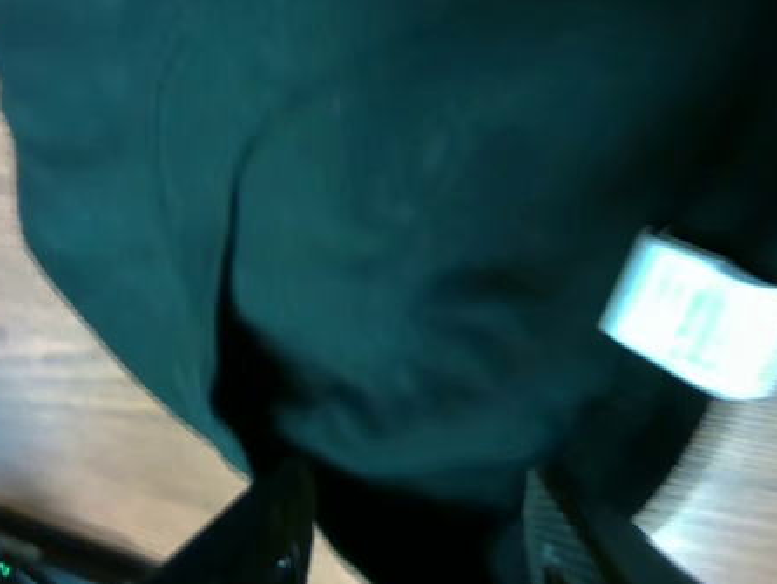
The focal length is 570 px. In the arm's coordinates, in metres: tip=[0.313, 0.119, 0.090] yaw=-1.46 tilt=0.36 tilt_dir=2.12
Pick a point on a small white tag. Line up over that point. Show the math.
Small white tag: at (711, 323)
Where the gripper would land: (520, 238)
Offset right in the image: about 0.054 m
Offset up in the image: about -0.008 m
Image right, in the arm's axes = (cos(yaw), sin(yaw)) = (cos(-1.46), sin(-1.46)) = (0.111, -0.994)
Image up, in the arm's axes = (-sin(yaw), cos(yaw)) = (0.994, 0.111)
Move = offset right * image right + offset up * image up = 0.054 * (0.111, -0.994) + (-0.008) * (0.994, 0.111) = (-0.002, -0.055) m
Goal = tip + move = (0.313, 0.119) + (-0.002, -0.055) = (0.311, 0.064) m
Distance to move = sqrt((-0.002)^2 + (-0.055)^2) = 0.055 m
Already lined up (within 0.02 m)? 0.055 >= 0.02, so no
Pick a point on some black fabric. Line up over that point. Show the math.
Black fabric: at (356, 159)
Where the gripper would land: (520, 238)
Offset right in the image: about -0.051 m
Offset up in the image: about 0.018 m
Image right, in the arm's axes = (cos(yaw), sin(yaw)) = (cos(-1.46), sin(-1.46)) = (0.111, -0.994)
Image up, in the arm's axes = (-sin(yaw), cos(yaw)) = (0.994, 0.111)
Move = offset right * image right + offset up * image up = -0.051 * (0.111, -0.994) + 0.018 * (0.994, 0.111) = (0.012, 0.053) m
Goal = tip + move = (0.313, 0.119) + (0.012, 0.053) = (0.325, 0.172) m
Distance to move = sqrt(0.012^2 + 0.053^2) = 0.054 m
Already lined up (within 0.02 m)? 0.054 >= 0.02, so no
